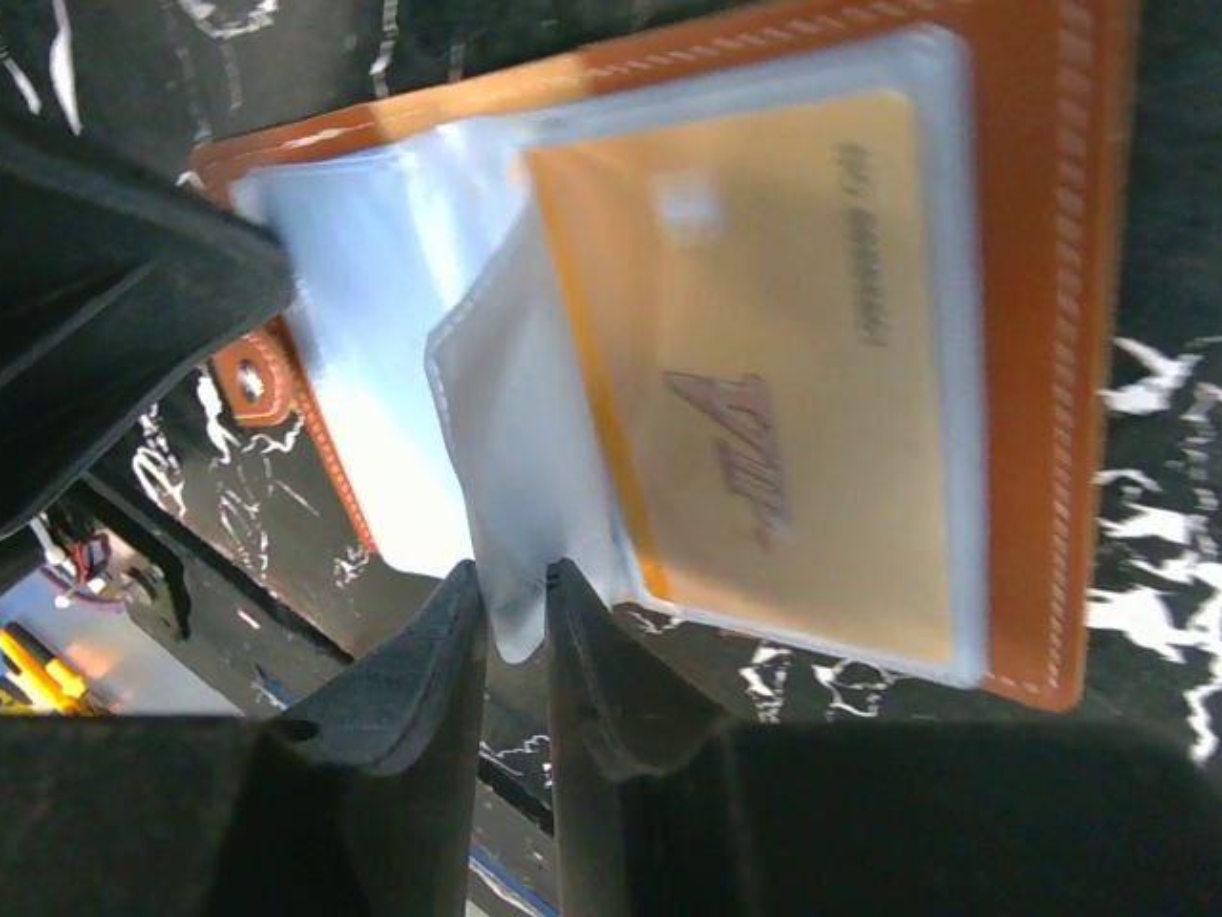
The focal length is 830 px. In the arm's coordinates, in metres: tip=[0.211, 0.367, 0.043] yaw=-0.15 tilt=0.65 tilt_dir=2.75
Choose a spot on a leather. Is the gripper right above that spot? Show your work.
Leather: pixel (1053, 46)
Spot straight below the gripper: (571, 511)
Offset right in the picture ≈ 0.050 m
Offset up in the picture ≈ 0.090 m
Picture right, in the arm's axes = (cos(yaw), sin(yaw)) = (cos(-0.15), sin(-0.15)) = (0.989, -0.149)
Picture up, in the arm's axes = (-sin(yaw), cos(yaw)) = (0.149, 0.989)
Move = offset right × picture right + offset up × picture up = 0.050 × (0.989, -0.149) + 0.090 × (0.149, 0.989) = (0.063, 0.082) m
Goal = tip + move = (0.211, 0.367) + (0.063, 0.082) = (0.274, 0.449) m
Length of the move = √(0.063² + 0.082²) = 0.103 m
Lined up (within 0.02 m)? 0.103 ≥ 0.02, so no
